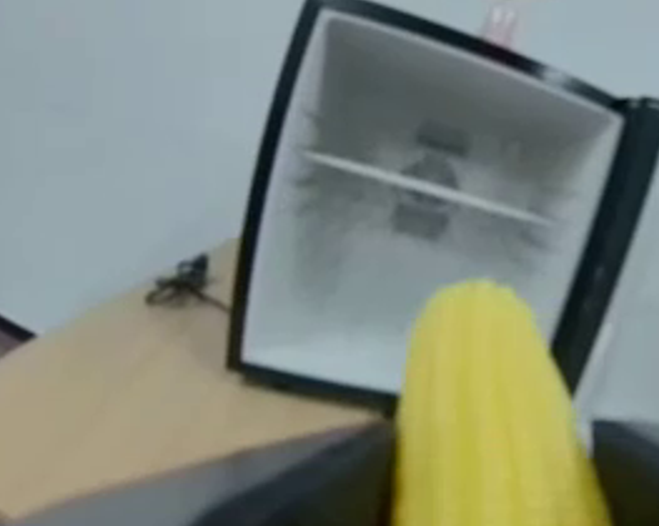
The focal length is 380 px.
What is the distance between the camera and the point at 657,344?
29.8 centimetres

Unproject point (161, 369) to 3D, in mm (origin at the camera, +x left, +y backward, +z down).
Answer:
(224, -516, 136)

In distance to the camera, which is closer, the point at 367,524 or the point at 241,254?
the point at 367,524

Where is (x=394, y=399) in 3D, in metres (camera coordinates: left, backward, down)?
(-0.075, -0.475, 0.176)

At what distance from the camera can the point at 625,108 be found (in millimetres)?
318

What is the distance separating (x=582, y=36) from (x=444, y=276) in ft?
3.232

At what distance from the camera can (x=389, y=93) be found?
1.832 feet

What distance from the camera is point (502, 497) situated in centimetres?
8.6

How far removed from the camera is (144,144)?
1231 millimetres

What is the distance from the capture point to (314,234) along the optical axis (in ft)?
2.131

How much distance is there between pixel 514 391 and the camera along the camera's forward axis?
9.7 cm

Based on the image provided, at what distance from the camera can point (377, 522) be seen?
0.104 metres

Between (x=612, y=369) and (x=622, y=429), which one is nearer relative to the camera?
(x=622, y=429)

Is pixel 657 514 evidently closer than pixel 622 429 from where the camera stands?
Yes

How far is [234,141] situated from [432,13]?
70.5 centimetres

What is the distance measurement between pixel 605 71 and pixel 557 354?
3.534 ft

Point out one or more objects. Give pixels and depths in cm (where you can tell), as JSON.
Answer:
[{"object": "worktop", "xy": [114, 402]}, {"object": "open fridge", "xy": [414, 226], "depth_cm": 61.8}]

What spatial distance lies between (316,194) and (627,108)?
1.501 ft
